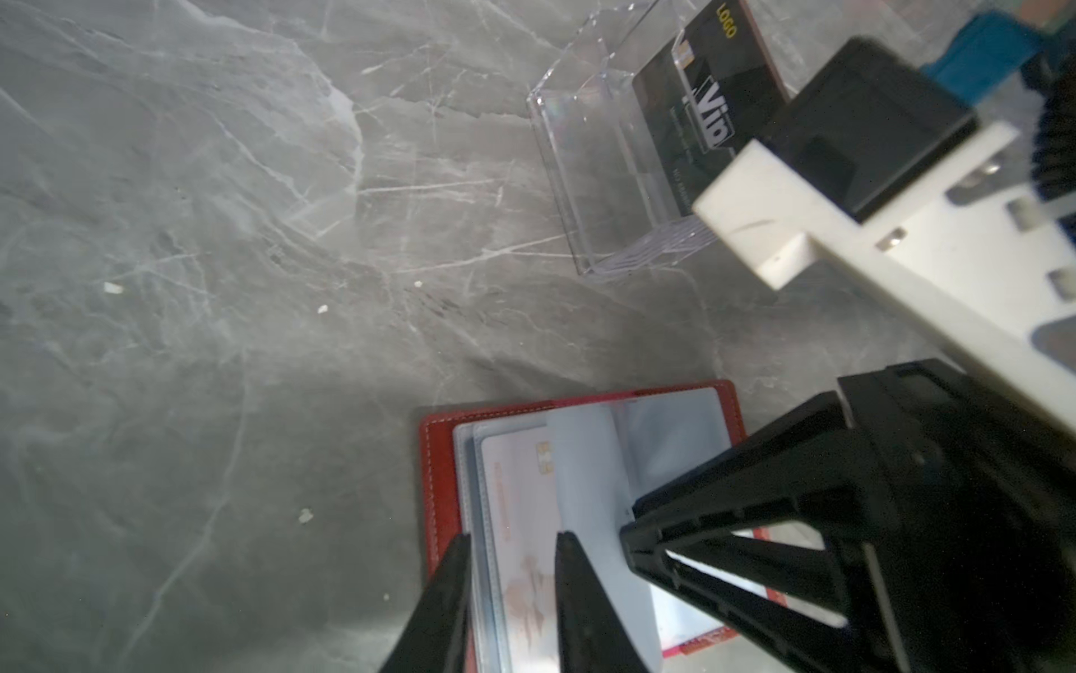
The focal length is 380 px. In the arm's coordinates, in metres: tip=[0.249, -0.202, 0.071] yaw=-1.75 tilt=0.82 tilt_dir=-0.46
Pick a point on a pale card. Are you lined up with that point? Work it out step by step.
Pale card: at (518, 513)
Going straight down, the gripper lands at: (472, 525)
Gap right in the picture ~ 0.019 m
Gap up in the picture ~ 0.003 m
Picture right, in the arm's axes = (cos(yaw), sin(yaw)) = (cos(-1.75), sin(-1.75)) = (-0.178, -0.984)
Picture up, in the arm's axes = (-sin(yaw), cos(yaw)) = (0.984, -0.178)
Move = gap right * picture right + gap up * picture up = 0.019 * (-0.178, -0.984) + 0.003 * (0.984, -0.178) = (0.000, -0.019) m
Target = tip + move = (0.249, -0.202) + (0.000, -0.019) = (0.249, -0.221) m
Length of the move = sqrt(0.000**2 + (-0.019)**2) = 0.019 m
Lined up (within 0.02 m)? 0.019 < 0.02, so yes
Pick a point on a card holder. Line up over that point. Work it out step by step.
Card holder: at (437, 496)
Going straight down, the gripper lands at: (472, 525)
Gap right in the picture ~ -0.014 m
Gap up in the picture ~ 0.011 m
Picture right, in the arm's axes = (cos(yaw), sin(yaw)) = (cos(-1.75), sin(-1.75)) = (-0.178, -0.984)
Picture up, in the arm's axes = (-sin(yaw), cos(yaw)) = (0.984, -0.178)
Move = gap right * picture right + gap up * picture up = -0.014 * (-0.178, -0.984) + 0.011 * (0.984, -0.178) = (0.013, 0.012) m
Target = tip + move = (0.249, -0.202) + (0.013, 0.012) = (0.262, -0.190) m
Length of the move = sqrt(0.013**2 + 0.012**2) = 0.018 m
Lined up before the move (within 0.02 m)? 0.018 < 0.02, so yes
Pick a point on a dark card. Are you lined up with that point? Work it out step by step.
Dark card: at (708, 99)
Going straight down, the gripper lands at: (472, 525)
Gap right in the picture ~ 0.098 m
Gap up in the picture ~ 0.175 m
Picture right, in the arm's axes = (cos(yaw), sin(yaw)) = (cos(-1.75), sin(-1.75)) = (-0.178, -0.984)
Picture up, in the arm's axes = (-sin(yaw), cos(yaw)) = (0.984, -0.178)
Move = gap right * picture right + gap up * picture up = 0.098 * (-0.178, -0.984) + 0.175 * (0.984, -0.178) = (0.155, -0.128) m
Target = tip + move = (0.249, -0.202) + (0.155, -0.128) = (0.404, -0.330) m
Length of the move = sqrt(0.155**2 + (-0.128)**2) = 0.201 m
Lined up (within 0.02 m)? 0.201 >= 0.02, so no
